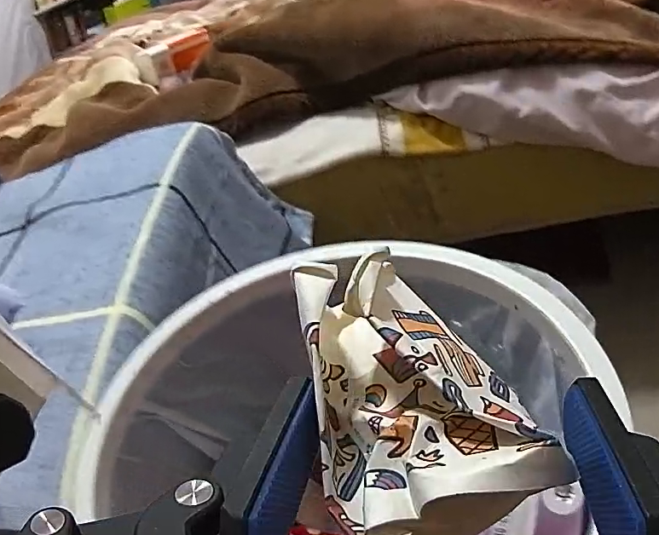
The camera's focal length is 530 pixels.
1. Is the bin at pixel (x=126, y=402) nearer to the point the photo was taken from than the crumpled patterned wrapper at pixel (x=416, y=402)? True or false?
false
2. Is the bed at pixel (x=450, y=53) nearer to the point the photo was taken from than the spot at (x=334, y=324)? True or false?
false
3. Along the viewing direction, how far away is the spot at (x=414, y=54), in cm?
approx. 62.6 cm
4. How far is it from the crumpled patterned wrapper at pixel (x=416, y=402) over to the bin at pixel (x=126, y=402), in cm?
approx. 18.6 cm
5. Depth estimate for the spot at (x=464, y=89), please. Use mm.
approx. 606 mm
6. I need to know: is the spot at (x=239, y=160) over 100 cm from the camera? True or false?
false
